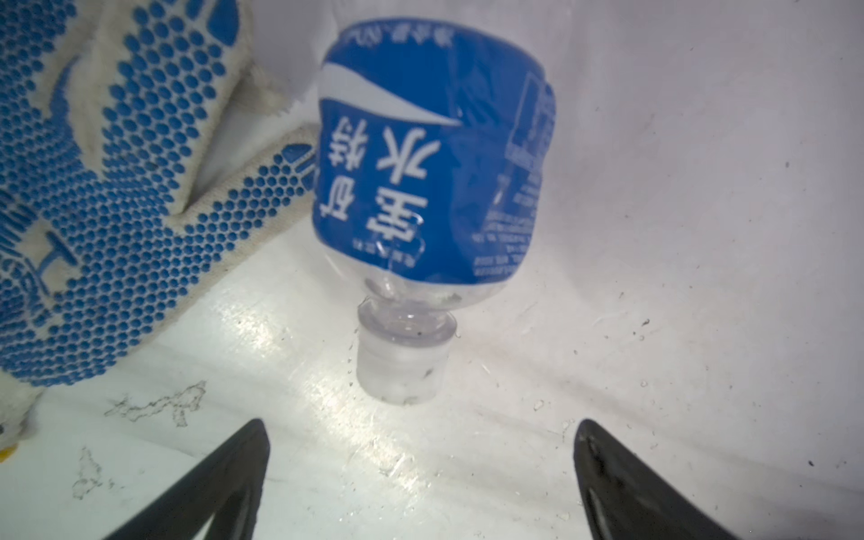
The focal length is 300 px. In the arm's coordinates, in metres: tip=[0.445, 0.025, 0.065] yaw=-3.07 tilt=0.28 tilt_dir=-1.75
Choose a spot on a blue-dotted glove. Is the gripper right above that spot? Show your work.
Blue-dotted glove: pixel (117, 210)
Spot straight below the gripper: (414, 363)
Gap right in the image ≈ -0.109 m
Gap up in the image ≈ 0.065 m
Image right, in the arm's axes = (cos(yaw), sin(yaw)) = (cos(-3.07), sin(-3.07)) = (-0.997, -0.072)
Image up, in the arm's axes = (-sin(yaw), cos(yaw)) = (0.072, -0.997)
Move = gap right · image right + gap up · image up = -0.109 · (-0.997, -0.072) + 0.065 · (0.072, -0.997) = (0.113, -0.057) m
Goal = tip + move = (0.445, 0.025) + (0.113, -0.057) = (0.558, -0.032) m
Distance to move = √(0.113² + (-0.057)²) = 0.127 m
Lined up (within 0.02 m)? 0.127 ≥ 0.02, so no
